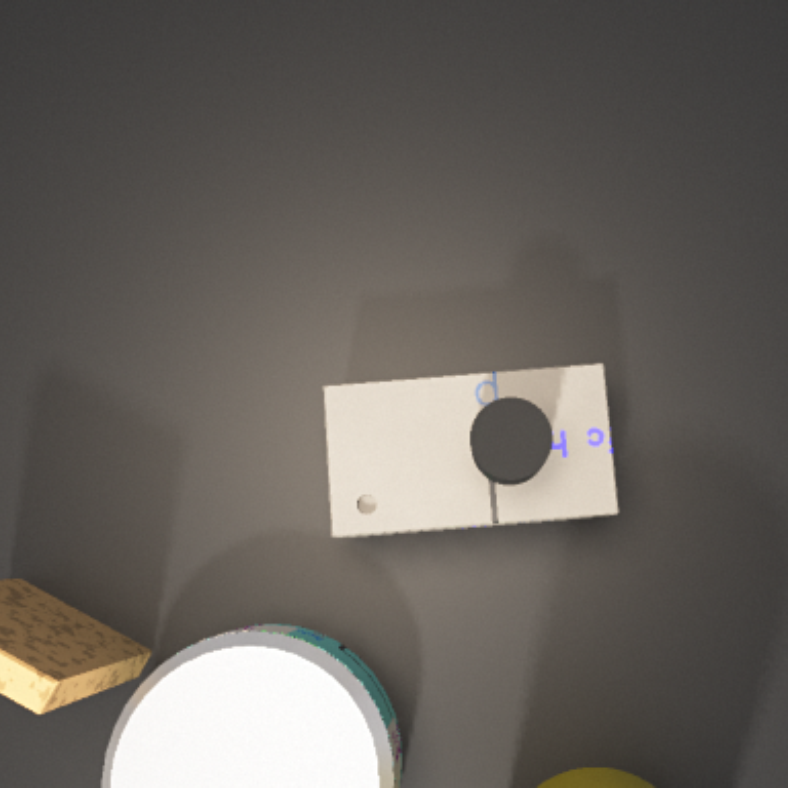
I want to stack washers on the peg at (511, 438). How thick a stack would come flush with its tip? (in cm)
2.6

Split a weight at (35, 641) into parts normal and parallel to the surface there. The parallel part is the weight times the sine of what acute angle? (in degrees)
90

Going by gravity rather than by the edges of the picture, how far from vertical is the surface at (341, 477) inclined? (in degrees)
89

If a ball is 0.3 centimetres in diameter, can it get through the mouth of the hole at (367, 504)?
yes

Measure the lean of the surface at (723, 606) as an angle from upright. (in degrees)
90

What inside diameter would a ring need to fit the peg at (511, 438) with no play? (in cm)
2.3

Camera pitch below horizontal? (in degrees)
80

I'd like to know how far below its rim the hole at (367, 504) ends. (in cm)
0.3

